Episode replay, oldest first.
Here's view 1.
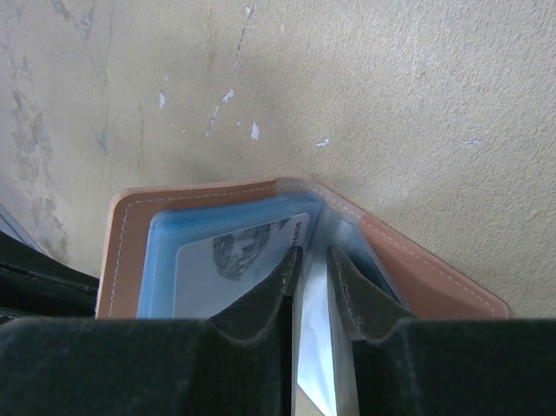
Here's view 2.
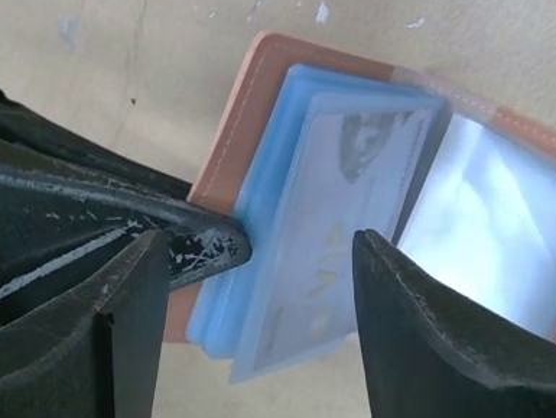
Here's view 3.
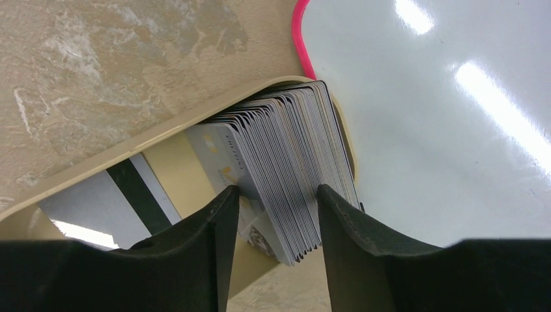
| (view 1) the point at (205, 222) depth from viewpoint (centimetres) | 11.6 |
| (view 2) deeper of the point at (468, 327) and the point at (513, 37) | point at (513, 37) |
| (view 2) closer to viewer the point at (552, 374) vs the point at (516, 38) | point at (552, 374) |
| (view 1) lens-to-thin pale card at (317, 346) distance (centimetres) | 16.3 |
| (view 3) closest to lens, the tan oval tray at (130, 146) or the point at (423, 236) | tan oval tray at (130, 146) |
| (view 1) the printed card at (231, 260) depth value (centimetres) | 12.7 |
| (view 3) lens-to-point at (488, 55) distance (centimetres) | 14.6 |
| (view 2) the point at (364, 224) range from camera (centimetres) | 20.0 |
